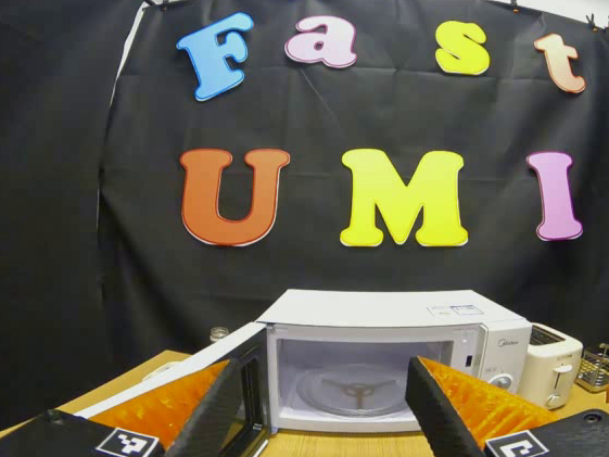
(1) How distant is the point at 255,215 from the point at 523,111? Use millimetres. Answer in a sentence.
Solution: The distance from the point at 523,111 to the point at 255,215 is 845 mm.
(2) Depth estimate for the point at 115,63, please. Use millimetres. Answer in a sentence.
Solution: In this image, the depth of the point at 115,63 is roughly 849 mm.
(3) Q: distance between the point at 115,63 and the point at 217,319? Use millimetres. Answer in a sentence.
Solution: The point at 217,319 lies at a distance from the point at 115,63 of about 916 mm.
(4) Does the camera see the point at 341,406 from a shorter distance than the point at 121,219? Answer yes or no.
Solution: yes
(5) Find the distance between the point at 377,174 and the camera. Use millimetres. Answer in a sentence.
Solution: Measured from the camera, the point at 377,174 is 883 mm away.
